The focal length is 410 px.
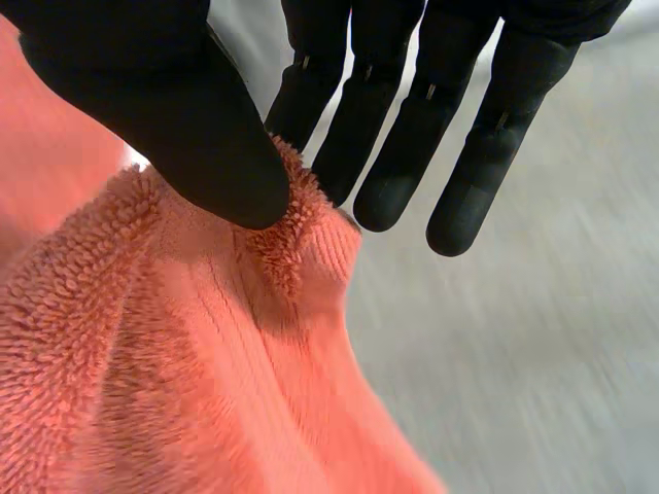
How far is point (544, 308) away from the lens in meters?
0.58

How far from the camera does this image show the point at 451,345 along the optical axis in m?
0.59

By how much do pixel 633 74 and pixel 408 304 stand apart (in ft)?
2.04

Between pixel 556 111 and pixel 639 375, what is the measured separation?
1.612ft

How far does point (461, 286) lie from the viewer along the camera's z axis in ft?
2.09

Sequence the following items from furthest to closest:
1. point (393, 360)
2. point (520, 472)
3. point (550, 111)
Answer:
1. point (550, 111)
2. point (393, 360)
3. point (520, 472)

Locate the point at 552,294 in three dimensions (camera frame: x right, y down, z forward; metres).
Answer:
(0.333, 0.075, 0.592)

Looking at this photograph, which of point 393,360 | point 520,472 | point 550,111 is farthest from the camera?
point 550,111

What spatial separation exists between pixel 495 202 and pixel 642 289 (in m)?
0.24

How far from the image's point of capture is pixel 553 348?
0.55m

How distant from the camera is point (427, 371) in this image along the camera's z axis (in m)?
0.58

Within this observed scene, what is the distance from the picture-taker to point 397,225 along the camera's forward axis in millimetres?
731

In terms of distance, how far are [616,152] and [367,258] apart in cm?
46.0

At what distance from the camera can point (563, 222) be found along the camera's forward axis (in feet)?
2.12

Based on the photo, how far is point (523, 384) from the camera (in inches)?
21.31

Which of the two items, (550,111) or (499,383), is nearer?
(499,383)

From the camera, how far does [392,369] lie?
0.60 m

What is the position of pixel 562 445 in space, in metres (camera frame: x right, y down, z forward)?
(0.292, 0.248, 0.494)

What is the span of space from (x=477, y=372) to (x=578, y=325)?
0.15m

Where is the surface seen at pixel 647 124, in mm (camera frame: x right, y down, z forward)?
(555, -207, 694)

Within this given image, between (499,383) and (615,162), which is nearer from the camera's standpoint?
(499,383)

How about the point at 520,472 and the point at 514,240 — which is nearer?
the point at 520,472

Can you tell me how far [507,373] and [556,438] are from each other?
93 mm
